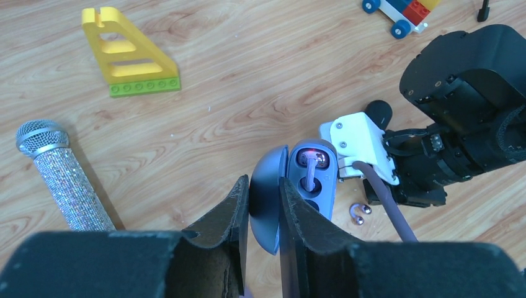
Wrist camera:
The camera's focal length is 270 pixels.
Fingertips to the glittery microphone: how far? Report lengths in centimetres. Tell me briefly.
31.4 cm in a straight line.

